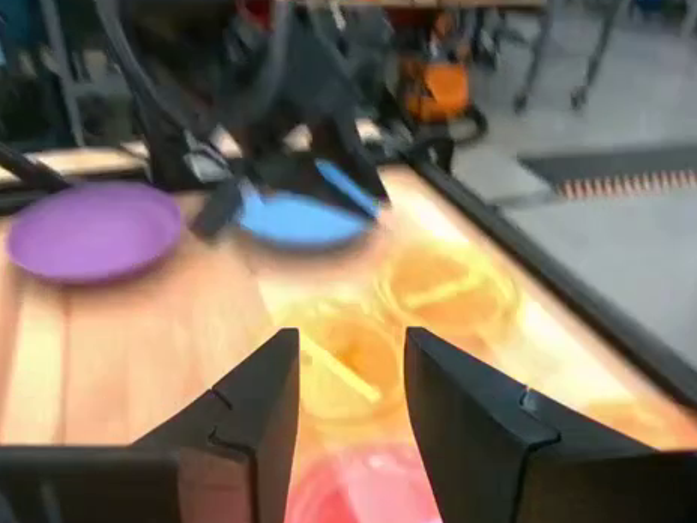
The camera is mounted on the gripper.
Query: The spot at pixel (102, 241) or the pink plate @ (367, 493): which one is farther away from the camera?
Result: The spot at pixel (102, 241), by depth.
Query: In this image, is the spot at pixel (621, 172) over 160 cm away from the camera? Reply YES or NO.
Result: YES
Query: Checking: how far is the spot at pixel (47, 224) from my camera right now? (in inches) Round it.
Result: Its depth is about 20 in.
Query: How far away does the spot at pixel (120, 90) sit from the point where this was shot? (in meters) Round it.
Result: It's about 2.56 m away.
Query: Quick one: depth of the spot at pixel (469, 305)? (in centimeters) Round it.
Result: The depth is 49 cm.
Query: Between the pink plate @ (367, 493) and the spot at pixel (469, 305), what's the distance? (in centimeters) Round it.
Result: It's about 22 cm.
